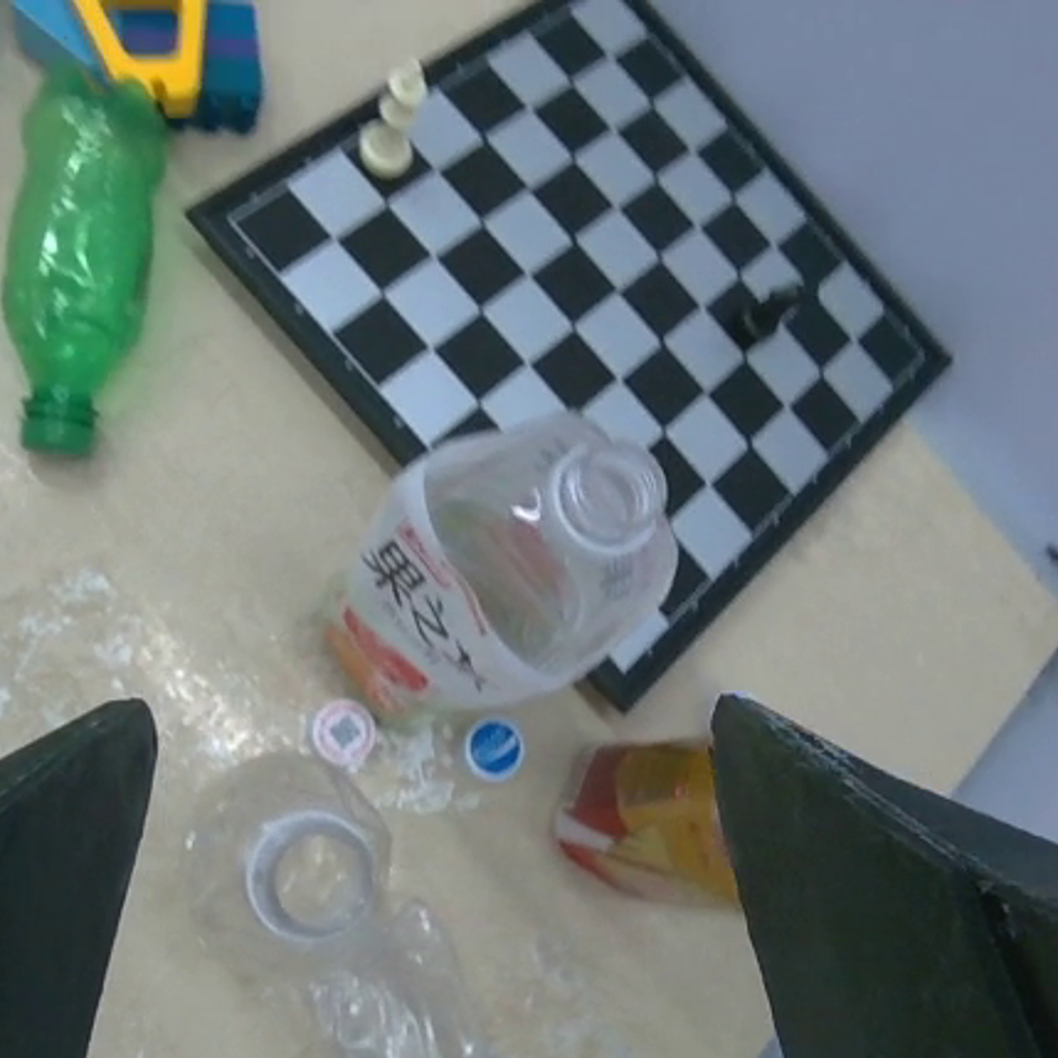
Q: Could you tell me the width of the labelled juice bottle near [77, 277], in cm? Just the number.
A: 5.6
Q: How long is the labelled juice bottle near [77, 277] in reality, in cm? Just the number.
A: 15.9
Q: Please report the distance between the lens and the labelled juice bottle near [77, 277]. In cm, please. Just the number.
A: 39.7
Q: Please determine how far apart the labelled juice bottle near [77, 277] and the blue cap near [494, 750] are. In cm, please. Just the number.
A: 27.0
